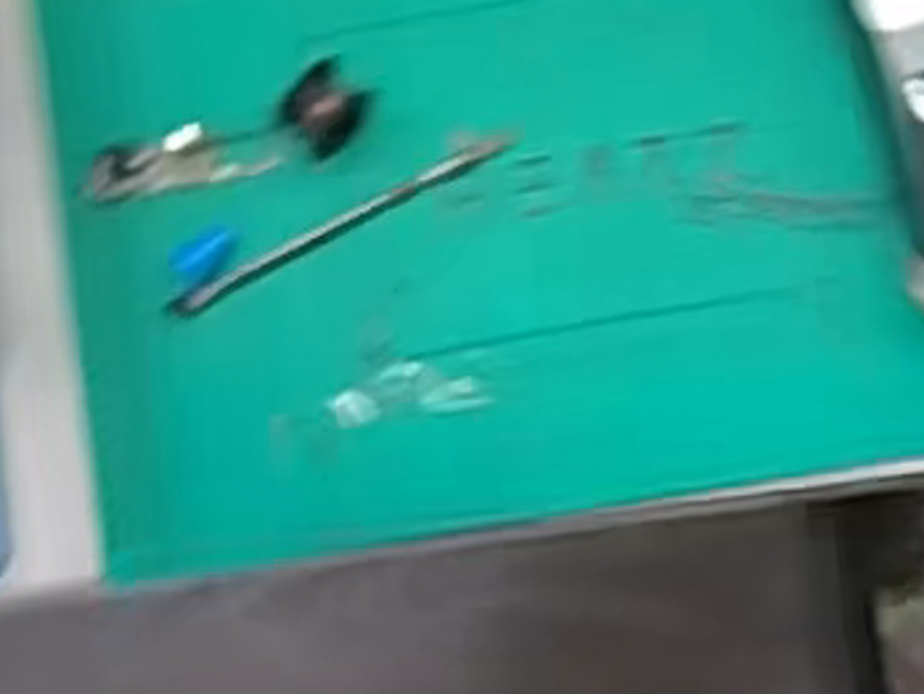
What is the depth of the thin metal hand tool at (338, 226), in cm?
60.3
